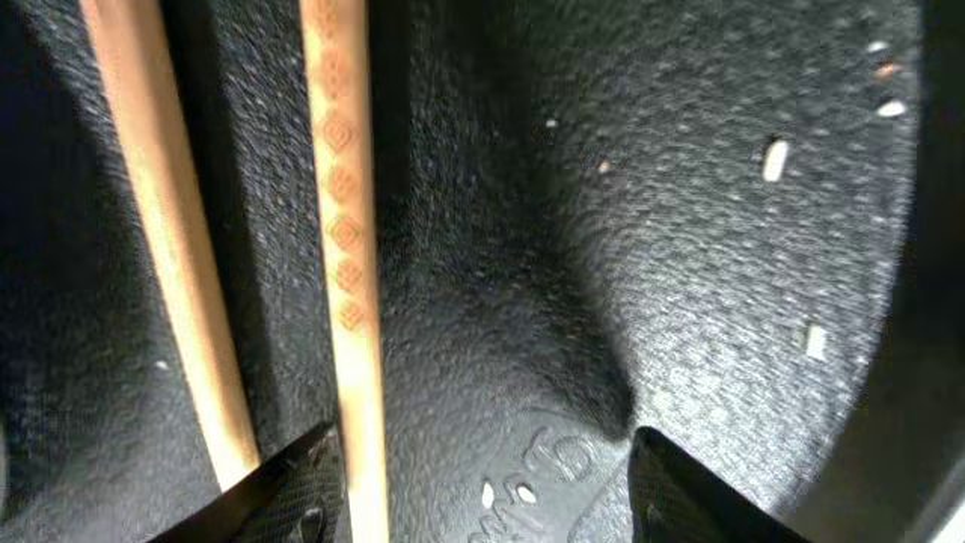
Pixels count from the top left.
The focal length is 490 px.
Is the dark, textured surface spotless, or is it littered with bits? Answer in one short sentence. It is littered with a few small, pale bits.
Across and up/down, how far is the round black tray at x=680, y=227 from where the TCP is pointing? right by 3.3cm / up by 4.5cm
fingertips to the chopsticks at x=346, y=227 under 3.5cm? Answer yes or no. no
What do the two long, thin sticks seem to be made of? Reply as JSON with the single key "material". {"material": "wood"}
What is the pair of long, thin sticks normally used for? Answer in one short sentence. They are normally used for picking up and eating food.
